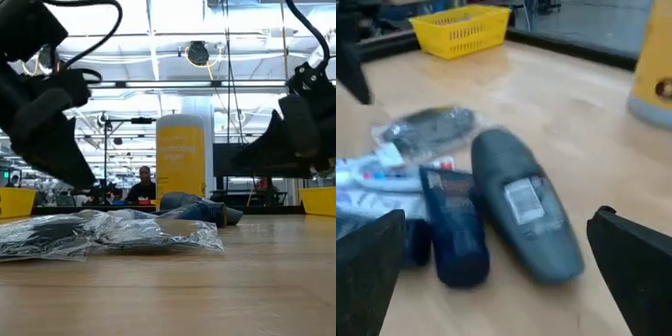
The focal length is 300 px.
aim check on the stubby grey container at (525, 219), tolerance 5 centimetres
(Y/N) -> Y
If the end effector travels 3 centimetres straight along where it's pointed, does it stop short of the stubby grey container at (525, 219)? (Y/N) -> Y
